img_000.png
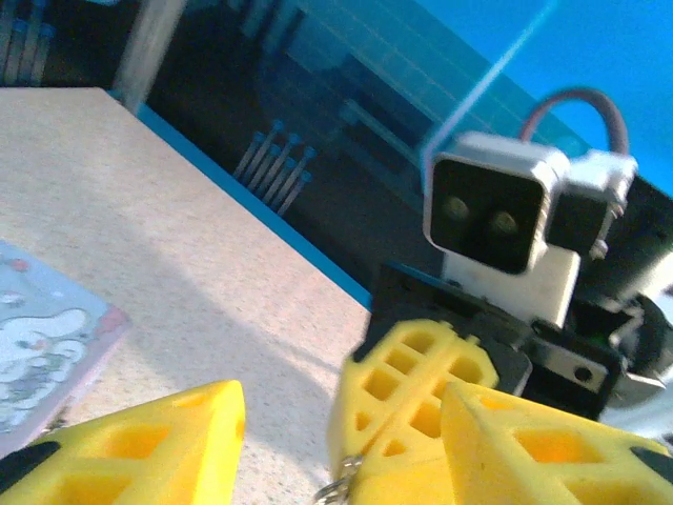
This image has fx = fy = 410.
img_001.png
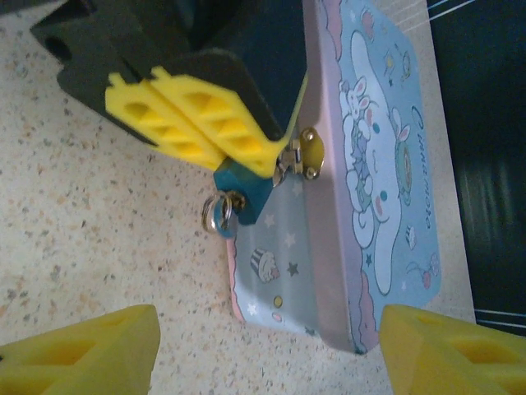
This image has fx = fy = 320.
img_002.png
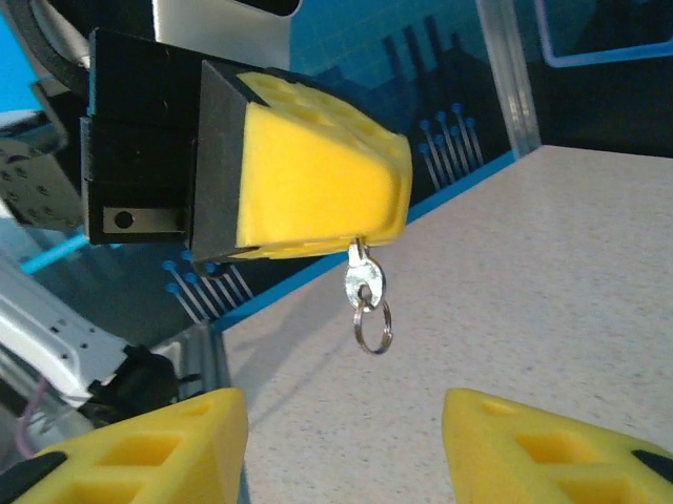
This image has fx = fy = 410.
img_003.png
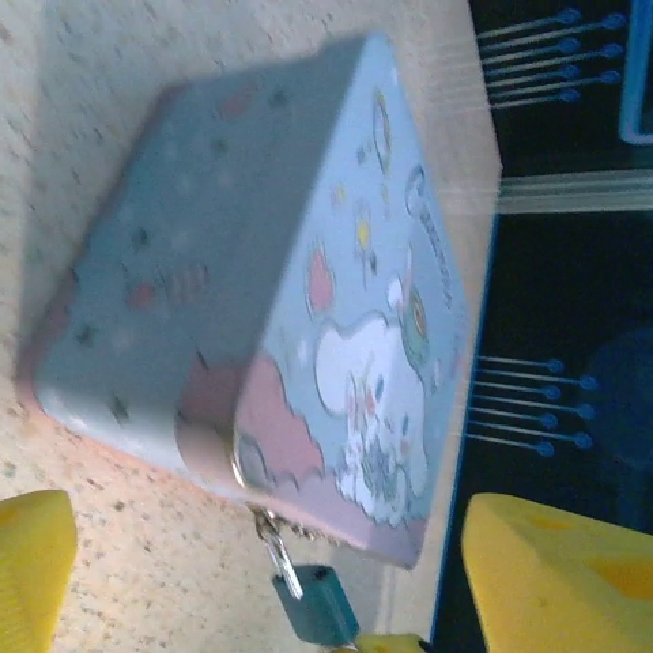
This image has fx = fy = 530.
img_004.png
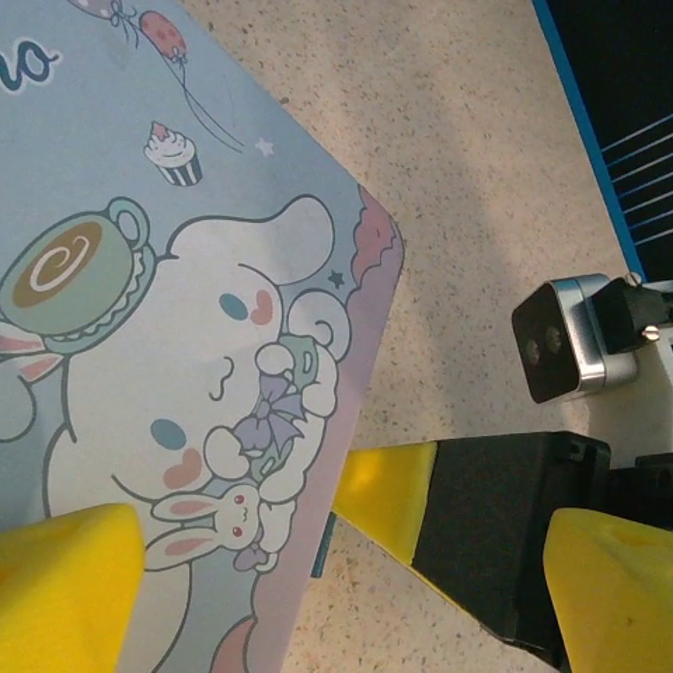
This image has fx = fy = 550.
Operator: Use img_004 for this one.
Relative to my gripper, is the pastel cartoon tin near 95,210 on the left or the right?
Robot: left
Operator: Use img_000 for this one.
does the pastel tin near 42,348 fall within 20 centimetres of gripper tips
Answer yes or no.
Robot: No
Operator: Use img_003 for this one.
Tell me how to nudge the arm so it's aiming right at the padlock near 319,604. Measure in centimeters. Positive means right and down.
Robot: 1.8, 9.4
